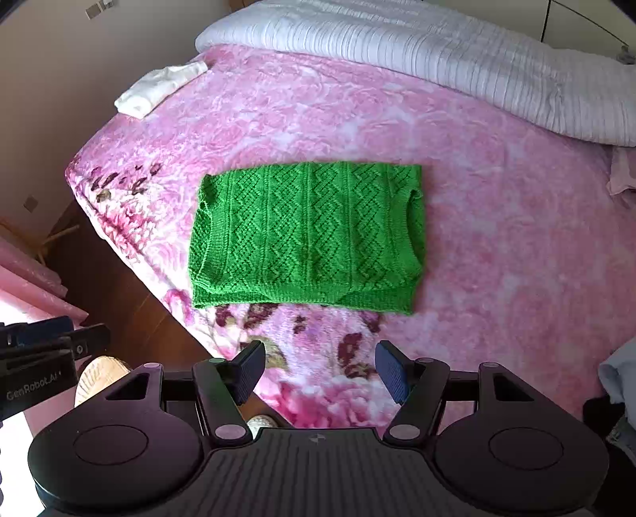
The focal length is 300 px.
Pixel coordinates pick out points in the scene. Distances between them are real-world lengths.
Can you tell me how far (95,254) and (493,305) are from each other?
1669 millimetres

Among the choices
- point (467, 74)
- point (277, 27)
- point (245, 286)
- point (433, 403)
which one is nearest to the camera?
point (433, 403)

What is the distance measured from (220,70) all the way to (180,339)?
0.968 m

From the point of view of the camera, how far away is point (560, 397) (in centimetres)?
31.4

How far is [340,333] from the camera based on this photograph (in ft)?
1.380

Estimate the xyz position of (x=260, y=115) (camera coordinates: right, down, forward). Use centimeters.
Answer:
(-14.7, -40.1, 65.1)

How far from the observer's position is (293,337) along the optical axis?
1.410 ft

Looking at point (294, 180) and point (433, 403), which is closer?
point (433, 403)

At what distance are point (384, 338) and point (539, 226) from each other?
358 mm

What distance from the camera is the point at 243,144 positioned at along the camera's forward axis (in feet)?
2.027

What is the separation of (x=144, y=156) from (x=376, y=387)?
78.9 centimetres

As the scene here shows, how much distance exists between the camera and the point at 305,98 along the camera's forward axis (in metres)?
0.650

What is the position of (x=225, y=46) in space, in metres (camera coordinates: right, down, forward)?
(-0.355, -0.874, 0.831)

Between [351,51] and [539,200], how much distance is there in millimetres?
617

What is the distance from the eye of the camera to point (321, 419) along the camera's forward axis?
0.383m

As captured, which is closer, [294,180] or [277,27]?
[294,180]

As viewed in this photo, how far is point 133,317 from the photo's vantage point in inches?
41.87

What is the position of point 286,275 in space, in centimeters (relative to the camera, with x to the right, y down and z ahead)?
(-4.9, -0.2, 43.8)

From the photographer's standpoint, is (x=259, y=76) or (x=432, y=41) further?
(x=259, y=76)

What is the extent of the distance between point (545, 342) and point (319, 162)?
52.2 cm

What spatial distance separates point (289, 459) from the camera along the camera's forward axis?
0.049 m

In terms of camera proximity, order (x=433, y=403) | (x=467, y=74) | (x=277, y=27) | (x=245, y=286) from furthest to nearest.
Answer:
(x=277, y=27), (x=467, y=74), (x=245, y=286), (x=433, y=403)

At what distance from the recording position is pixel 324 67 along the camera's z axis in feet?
2.265
